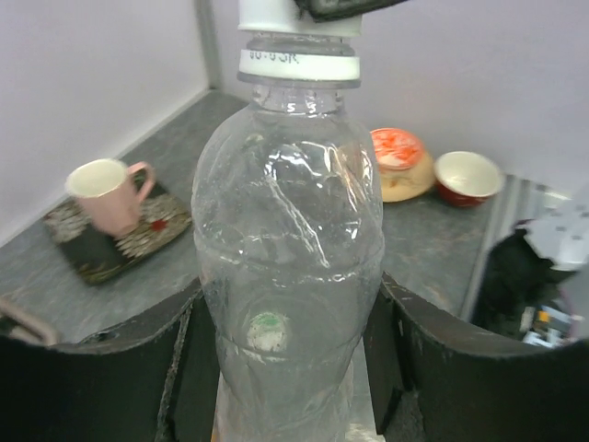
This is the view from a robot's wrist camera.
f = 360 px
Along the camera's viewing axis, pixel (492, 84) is 634 millimetres out.
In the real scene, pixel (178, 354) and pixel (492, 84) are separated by 722 millimetres, point to point.
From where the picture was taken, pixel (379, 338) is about 108 millimetres away.
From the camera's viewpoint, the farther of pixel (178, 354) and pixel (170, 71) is pixel (170, 71).
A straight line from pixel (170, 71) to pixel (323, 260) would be 864 millimetres long.
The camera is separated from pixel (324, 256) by 87 millimetres.
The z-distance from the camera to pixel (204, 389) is 101 millimetres.
